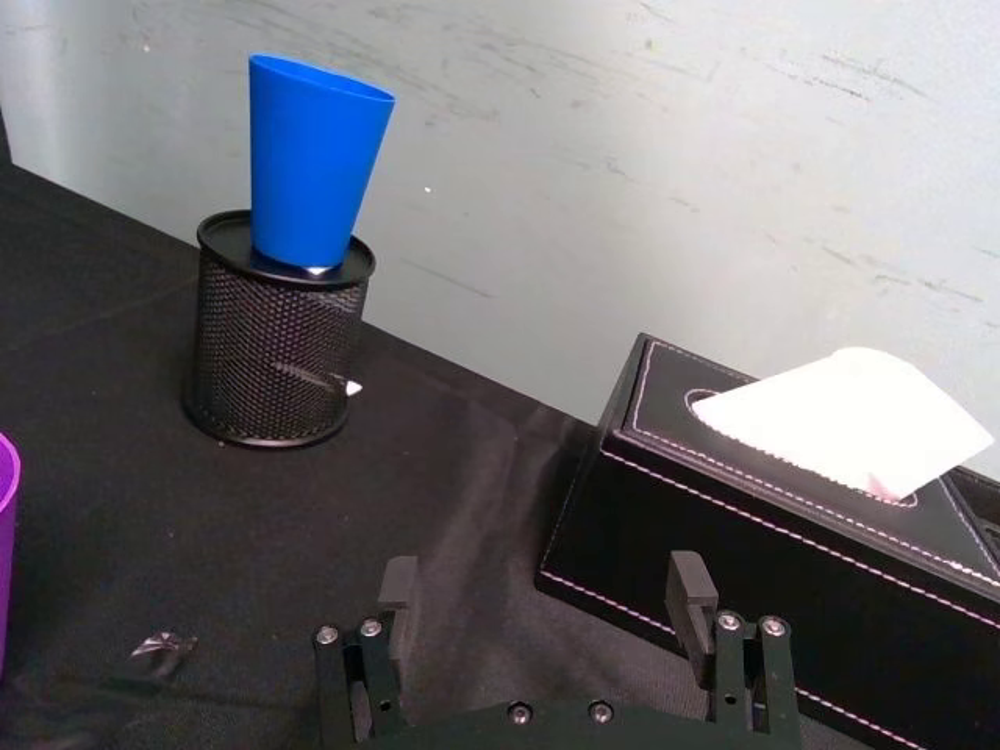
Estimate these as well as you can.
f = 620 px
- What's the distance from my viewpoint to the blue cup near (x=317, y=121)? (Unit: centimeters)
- 25.1 centimeters
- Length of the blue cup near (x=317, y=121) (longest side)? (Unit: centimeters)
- 9.4 centimeters
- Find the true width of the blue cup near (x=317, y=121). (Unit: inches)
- 2.0 inches
